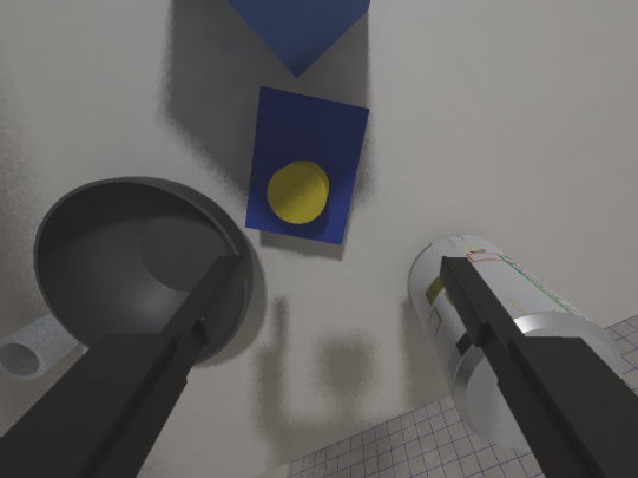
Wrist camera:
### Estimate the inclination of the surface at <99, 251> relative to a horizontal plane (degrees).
49

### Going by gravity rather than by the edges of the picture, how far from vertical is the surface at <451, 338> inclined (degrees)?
0

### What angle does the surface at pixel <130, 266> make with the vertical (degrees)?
57

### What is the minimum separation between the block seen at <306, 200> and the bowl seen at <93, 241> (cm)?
0.6

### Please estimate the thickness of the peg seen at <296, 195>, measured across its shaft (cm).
3.0

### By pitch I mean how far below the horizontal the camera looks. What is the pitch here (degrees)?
70

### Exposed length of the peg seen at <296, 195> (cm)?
2.6

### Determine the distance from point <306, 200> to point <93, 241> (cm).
16.4

